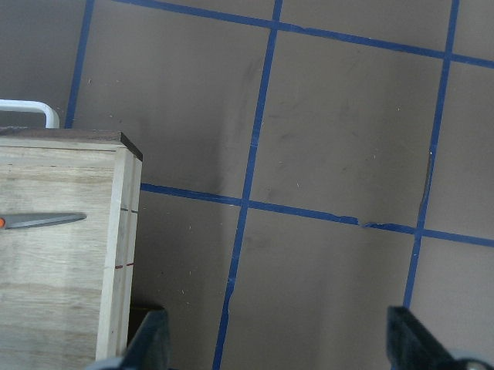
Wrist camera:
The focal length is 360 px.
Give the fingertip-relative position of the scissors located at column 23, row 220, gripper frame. 9.4 inches left; 0.1 inches up; 7.7 inches forward
